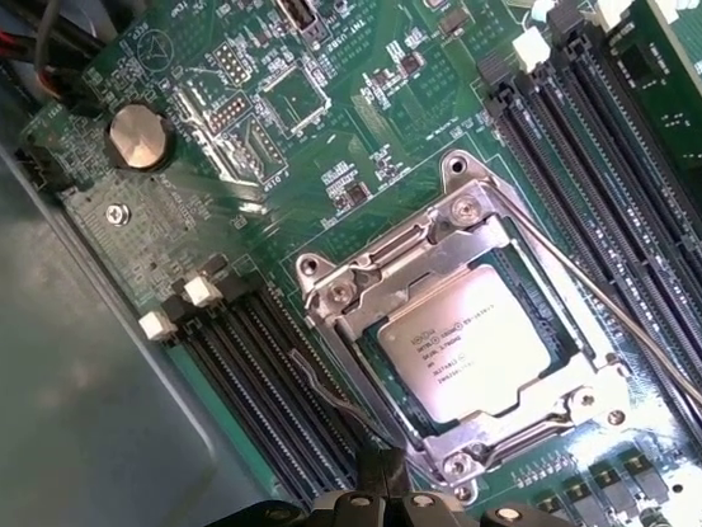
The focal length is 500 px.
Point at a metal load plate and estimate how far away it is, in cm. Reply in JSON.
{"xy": [444, 273], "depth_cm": 15.1}
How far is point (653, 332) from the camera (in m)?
0.149
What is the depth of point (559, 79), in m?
0.138
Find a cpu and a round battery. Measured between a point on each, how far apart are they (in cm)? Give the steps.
Cpu: at (476, 344), depth ≈ 15.4 cm
Round battery: at (140, 136), depth ≈ 16.1 cm
Difference across the image ≈ 12.6 cm
Depth difference = 16.1 - 15.4 = 0.7 cm
Distance = sqrt(difference across the image^2 + depth difference^2) = sqrt(12.6^2 + 0.7^2) = 12.6 cm
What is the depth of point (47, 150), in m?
0.173
